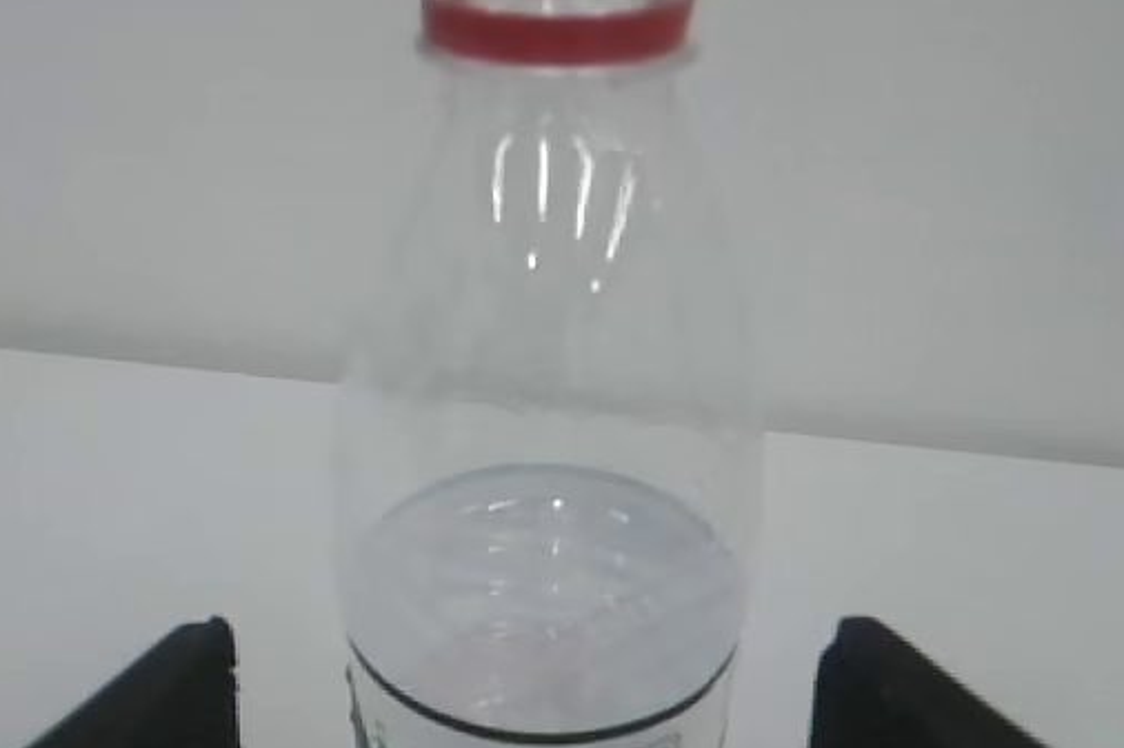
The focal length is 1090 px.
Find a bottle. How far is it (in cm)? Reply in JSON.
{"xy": [552, 438], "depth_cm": 44.1}
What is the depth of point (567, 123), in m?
0.412
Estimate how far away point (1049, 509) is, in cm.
40.7
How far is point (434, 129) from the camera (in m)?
0.422
